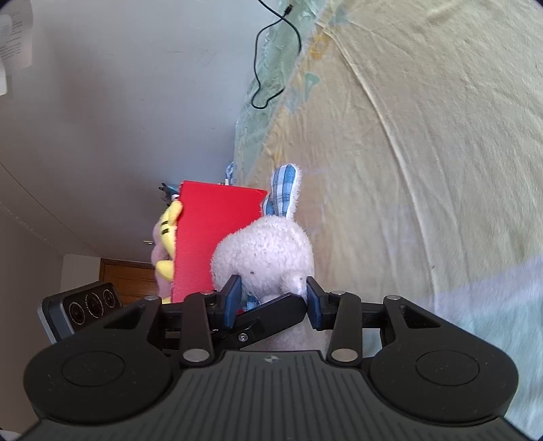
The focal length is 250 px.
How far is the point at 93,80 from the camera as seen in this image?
0.528 m

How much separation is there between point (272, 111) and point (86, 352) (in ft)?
1.381

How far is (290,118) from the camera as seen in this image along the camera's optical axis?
1.012 feet

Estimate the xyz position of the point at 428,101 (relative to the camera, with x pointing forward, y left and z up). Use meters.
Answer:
(0.108, -0.084, 0.064)

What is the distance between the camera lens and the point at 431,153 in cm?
10.9

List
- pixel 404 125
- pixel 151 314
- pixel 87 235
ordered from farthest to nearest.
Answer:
pixel 87 235, pixel 404 125, pixel 151 314

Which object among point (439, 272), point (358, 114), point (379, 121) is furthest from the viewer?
point (358, 114)

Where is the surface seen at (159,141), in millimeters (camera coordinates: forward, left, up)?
(848, 423, 287)

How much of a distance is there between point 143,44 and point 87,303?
64.0 cm

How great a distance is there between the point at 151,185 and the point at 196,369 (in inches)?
48.46

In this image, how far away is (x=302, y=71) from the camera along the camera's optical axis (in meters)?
0.275

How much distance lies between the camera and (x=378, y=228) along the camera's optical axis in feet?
0.485

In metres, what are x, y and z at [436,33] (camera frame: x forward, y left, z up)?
(0.091, -0.093, 0.106)

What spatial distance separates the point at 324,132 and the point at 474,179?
0.159 meters

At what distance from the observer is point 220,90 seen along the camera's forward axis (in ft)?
2.193

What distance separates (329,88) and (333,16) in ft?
0.303

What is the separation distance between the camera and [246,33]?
1.626ft

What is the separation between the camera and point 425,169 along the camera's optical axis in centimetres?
11.3

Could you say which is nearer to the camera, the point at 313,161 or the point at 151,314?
the point at 151,314

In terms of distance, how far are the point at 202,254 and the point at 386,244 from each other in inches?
9.21

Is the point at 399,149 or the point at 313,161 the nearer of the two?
the point at 399,149

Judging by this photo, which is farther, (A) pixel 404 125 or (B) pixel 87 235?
(B) pixel 87 235

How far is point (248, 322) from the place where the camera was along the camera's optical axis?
0.112m
